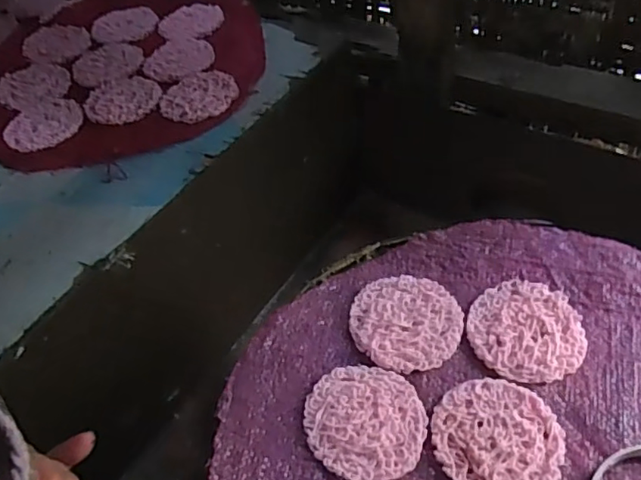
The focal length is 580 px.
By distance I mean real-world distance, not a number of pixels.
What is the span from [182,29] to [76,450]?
21.40 inches

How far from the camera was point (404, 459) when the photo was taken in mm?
367

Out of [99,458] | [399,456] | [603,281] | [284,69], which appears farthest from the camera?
[284,69]

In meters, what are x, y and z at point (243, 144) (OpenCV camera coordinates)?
(-0.075, -0.092, 0.562)

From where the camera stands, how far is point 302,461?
14.67 inches

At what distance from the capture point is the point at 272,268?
0.663m

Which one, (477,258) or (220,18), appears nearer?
(477,258)

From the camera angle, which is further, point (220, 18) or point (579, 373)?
point (220, 18)

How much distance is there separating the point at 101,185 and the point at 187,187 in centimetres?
8.4

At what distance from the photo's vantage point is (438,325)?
0.424m

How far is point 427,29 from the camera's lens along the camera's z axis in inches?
25.93

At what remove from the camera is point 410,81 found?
0.708 meters

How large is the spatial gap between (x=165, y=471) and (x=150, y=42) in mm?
481

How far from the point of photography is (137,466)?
0.595 meters

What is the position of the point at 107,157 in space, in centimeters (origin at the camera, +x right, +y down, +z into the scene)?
(-20.2, -7.8, 54.9)

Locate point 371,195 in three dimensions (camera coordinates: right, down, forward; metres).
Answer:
(0.070, -0.060, 0.784)

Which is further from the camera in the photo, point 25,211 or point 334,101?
point 334,101

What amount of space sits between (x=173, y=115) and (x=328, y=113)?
172mm

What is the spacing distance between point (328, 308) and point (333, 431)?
0.100 metres

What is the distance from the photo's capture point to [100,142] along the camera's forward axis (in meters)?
0.572

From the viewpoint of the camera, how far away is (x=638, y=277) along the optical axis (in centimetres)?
42.8

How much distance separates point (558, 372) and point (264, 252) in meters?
0.345

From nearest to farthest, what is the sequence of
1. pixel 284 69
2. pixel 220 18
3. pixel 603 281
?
pixel 603 281
pixel 284 69
pixel 220 18
